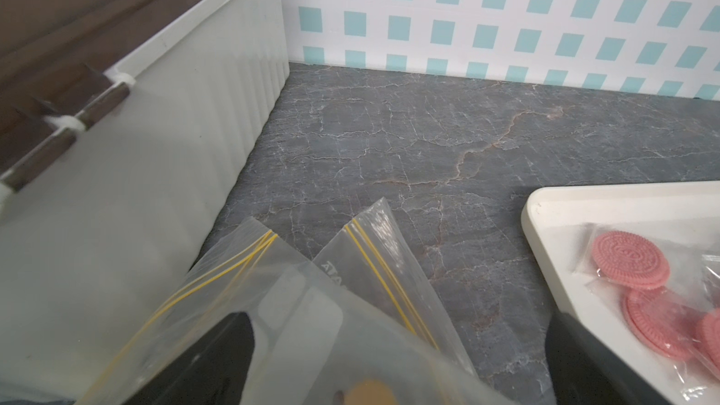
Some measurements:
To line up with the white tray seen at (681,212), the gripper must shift right.
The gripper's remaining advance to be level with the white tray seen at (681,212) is 156 millimetres.
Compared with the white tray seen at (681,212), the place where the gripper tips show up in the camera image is lower.
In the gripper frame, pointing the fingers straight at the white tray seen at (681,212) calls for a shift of 248 millimetres to the right and 73 millimetres down.
